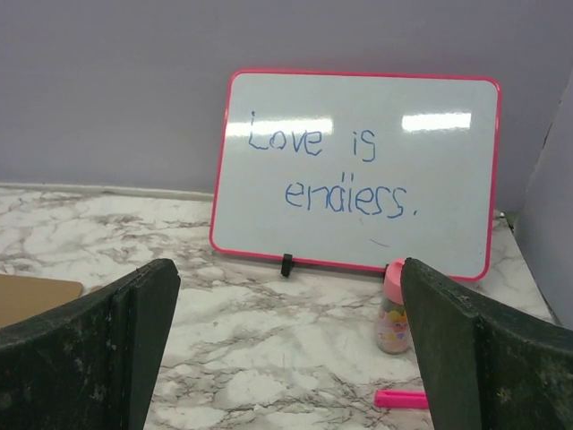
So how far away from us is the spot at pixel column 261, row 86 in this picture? 24.7 inches
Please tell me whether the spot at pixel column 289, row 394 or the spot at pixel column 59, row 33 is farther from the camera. the spot at pixel column 59, row 33
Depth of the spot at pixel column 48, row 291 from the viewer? 23.2 inches
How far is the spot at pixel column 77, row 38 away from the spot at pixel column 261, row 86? 12.7 inches
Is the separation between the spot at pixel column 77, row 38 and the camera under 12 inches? nope
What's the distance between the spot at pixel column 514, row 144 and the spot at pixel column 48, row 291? 30.8 inches
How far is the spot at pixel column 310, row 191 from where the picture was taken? 23.5 inches
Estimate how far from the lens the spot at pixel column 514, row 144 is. 25.4 inches
